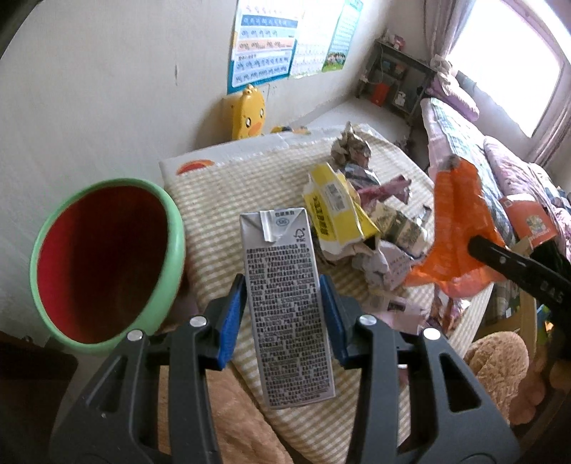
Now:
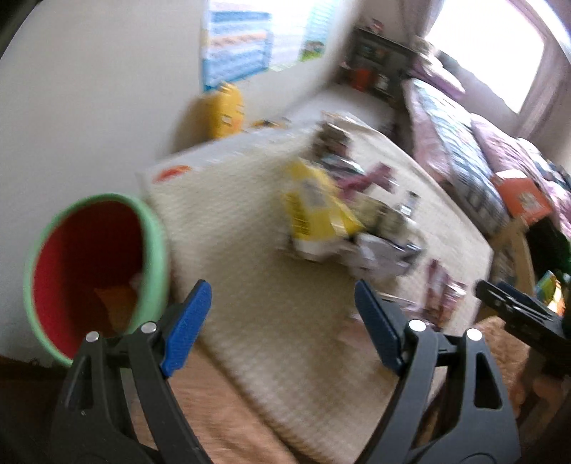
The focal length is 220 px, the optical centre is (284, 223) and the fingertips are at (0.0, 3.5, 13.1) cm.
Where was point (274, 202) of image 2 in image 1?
[294, 203]
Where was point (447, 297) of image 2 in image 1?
[453, 307]
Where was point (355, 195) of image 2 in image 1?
[373, 203]
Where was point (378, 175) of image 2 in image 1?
[395, 186]
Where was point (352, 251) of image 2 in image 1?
[369, 255]
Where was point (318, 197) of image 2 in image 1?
[338, 201]
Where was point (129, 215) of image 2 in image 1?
[150, 201]
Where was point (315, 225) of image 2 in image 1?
[335, 227]
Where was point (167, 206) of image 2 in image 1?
[189, 198]
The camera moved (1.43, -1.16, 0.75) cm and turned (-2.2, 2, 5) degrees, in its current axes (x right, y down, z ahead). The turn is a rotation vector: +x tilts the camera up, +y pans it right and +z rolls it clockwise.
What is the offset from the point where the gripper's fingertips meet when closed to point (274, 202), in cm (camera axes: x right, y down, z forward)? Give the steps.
Same point in image 1: (294, 203)
Lens distortion: small
Corrected for the turn = (294, 203) rotated by (2.2, -2, -5) degrees = (284, 194)
Shift in x = 284 − 274 = 10 px
Pixels from centre = 284 − 284 = 0 px
Depth = (focal length × move right − pixels from centre × move ahead) ÷ shift = (220 × 1.43 − 0 × 0.75) ÷ 10 = (314.6 − 0) ÷ 10 = 314.6 ÷ 10 = 31.5 cm
Right of the camera = (x − centre x) × depth ÷ focal length = (274 − 284) × 31.5 ÷ 220 = -1.4 cm
Down from the camera = (y − centre y) × depth ÷ focal length = (202 − 223) × 31.5 ÷ 220 = -3.0 cm
Offset = (right, down, depth) − fingertips = (-1.4, -3.0, 31.5) − (0.0, 3.5, 13.1) = (-1.4, -6.5, 18.4) cm
Between the fingers? no
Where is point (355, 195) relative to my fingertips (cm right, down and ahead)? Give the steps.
Same point in image 1: (373, 203)
Lens distortion: small
Corrected for the turn = (373, 203) rotated by (2.2, -2, -5) degrees = (362, 187)
Shift in y = 187 − 195 = -8 px, too small to triangulate
Depth by eye ≈ 29.8 cm
Right of the camera ≈ 10.1 cm
Down from the camera ≈ -4.0 cm
Offset = (right, down, depth) − fingertips = (10.1, -4.0, 29.8) − (0.0, 3.5, 13.1) = (10.1, -7.5, 16.7) cm
Between the fingers? no
